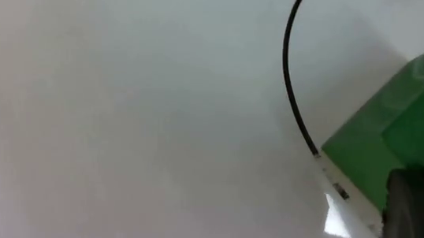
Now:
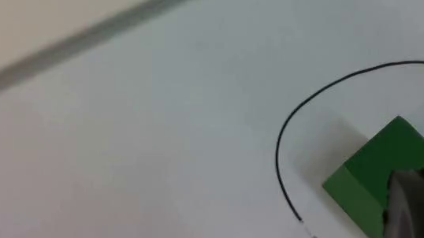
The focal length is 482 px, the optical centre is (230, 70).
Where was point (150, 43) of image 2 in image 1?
out of view
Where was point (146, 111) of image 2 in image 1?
out of view
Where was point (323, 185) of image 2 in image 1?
[363, 100]
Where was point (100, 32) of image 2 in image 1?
out of view
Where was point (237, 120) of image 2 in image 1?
out of view
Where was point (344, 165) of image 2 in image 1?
out of view
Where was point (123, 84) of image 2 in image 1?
out of view
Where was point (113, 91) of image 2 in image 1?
out of view
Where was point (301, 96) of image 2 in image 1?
out of view
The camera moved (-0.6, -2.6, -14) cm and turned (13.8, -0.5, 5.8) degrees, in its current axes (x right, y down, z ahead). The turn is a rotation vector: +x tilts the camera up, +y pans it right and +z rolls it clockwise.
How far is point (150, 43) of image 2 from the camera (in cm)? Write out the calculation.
Match in image 1: out of view, so can't triangulate
Depth: about 35.0 cm
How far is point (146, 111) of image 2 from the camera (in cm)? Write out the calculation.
Match in image 1: out of view, so can't triangulate
Depth: about 32.9 cm
